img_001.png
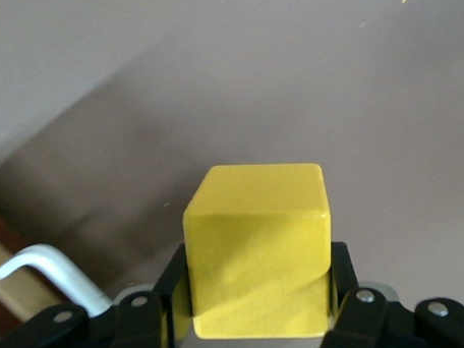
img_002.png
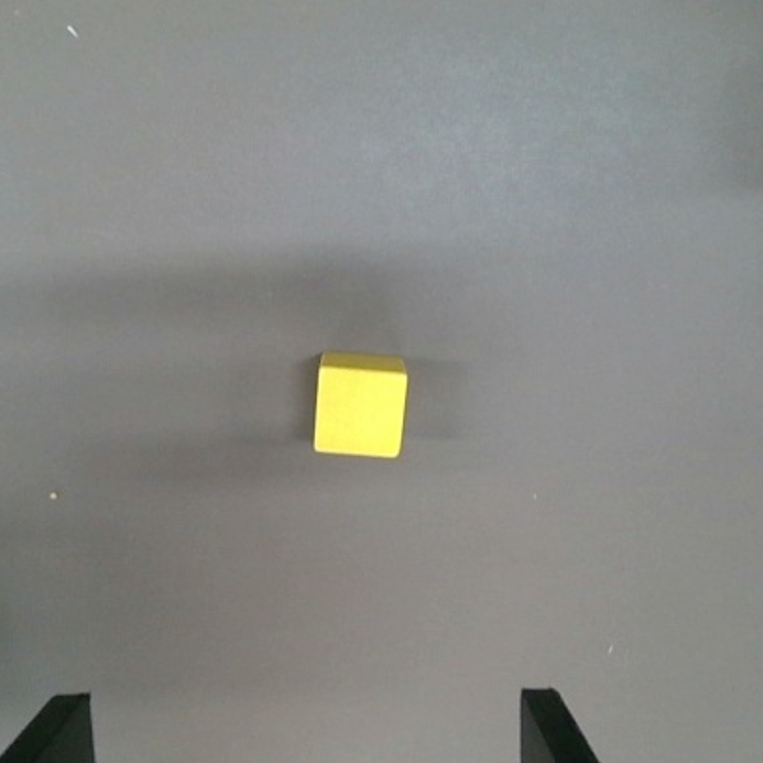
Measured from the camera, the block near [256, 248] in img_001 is 14 centimeters away.
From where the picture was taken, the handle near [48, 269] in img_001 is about 26 centimeters away.
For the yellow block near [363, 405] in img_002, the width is 5 centimeters.
